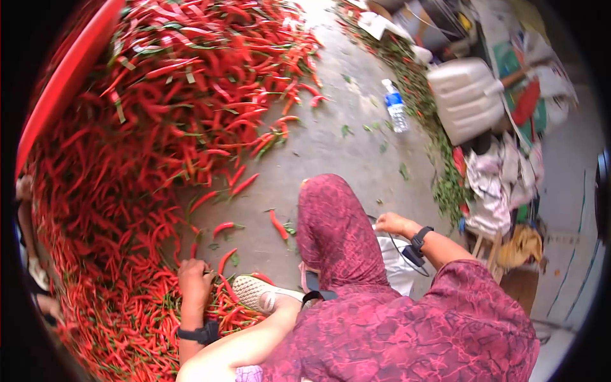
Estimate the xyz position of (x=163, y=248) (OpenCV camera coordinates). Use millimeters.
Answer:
(-379, 131, 379)

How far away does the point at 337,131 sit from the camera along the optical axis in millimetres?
571

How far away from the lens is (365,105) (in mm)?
610

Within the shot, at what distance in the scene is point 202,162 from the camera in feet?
1.24

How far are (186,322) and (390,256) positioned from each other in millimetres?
629

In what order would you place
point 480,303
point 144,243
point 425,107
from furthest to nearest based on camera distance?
point 425,107 > point 144,243 > point 480,303

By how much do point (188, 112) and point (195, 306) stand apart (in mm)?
401

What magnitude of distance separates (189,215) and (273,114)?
344mm

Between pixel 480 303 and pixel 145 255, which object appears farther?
pixel 145 255

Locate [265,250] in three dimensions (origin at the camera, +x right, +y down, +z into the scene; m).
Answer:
(-0.126, 0.142, 0.495)

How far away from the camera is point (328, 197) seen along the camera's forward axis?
1.382 feet

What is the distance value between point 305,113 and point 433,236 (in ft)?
1.52

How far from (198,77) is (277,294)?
53.5 centimetres

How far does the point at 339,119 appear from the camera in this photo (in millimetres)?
572

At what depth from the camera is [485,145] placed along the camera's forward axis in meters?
0.71

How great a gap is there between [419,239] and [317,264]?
253 millimetres

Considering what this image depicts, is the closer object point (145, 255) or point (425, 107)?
point (145, 255)

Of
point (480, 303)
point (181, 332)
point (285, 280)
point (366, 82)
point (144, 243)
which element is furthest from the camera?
point (366, 82)

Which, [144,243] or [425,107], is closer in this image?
[144,243]

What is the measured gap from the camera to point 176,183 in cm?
38.1

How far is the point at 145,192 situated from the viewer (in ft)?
1.09

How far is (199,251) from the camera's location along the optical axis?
1.449ft

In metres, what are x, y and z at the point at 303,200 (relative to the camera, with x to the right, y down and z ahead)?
(-0.022, 0.008, 0.455)
